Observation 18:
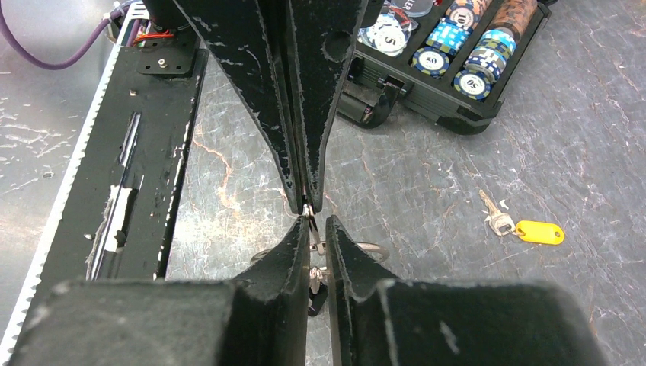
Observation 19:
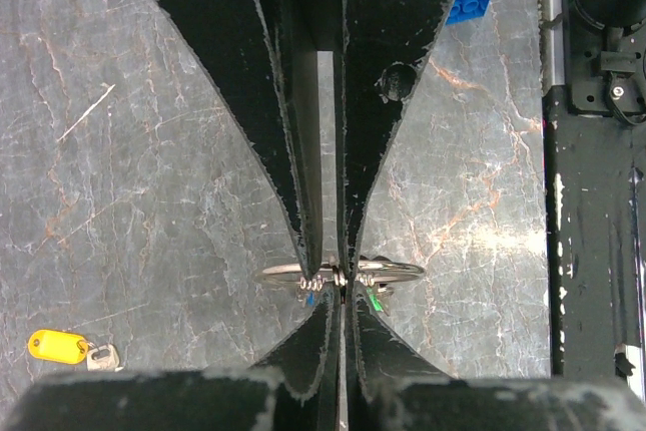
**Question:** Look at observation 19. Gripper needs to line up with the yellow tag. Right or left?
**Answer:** left

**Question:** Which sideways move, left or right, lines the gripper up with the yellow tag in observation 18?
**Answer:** right

